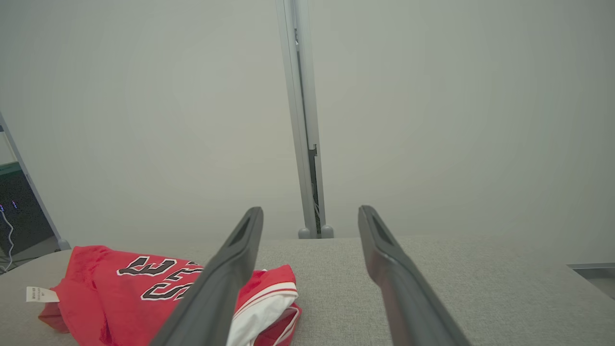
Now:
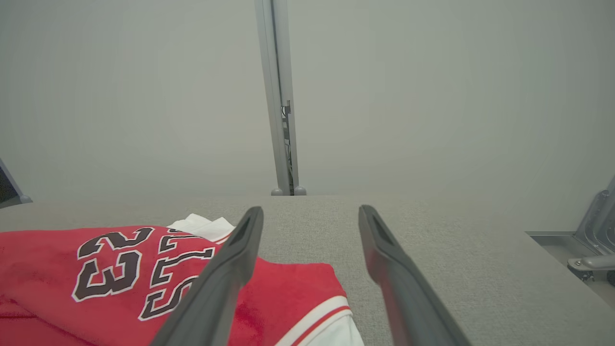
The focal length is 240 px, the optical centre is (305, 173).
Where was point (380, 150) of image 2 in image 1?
[407, 188]
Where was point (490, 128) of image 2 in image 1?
[519, 160]
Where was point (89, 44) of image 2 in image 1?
[131, 102]
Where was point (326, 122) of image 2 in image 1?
[352, 162]
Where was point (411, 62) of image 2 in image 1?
[432, 103]
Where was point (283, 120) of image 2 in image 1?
[310, 163]
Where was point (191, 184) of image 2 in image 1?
[220, 228]
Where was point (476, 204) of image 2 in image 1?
[521, 245]
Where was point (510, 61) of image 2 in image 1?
[531, 95]
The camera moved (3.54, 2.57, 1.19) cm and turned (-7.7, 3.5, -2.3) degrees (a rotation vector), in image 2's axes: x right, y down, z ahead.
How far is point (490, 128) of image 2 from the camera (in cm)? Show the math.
Match in image 1: (519, 160)
Lens distortion: small
With the camera's turn undone = (519, 160) rotated by (7.7, -3.5, 2.3) degrees = (498, 137)
Disparity in y = 137 − 128 = 9 px, too small to triangulate
Depth ≈ 64.2 cm
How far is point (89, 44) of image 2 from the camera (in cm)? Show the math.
Match in image 1: (131, 102)
Lens distortion: too large to triangulate
Depth ≈ 60.6 cm
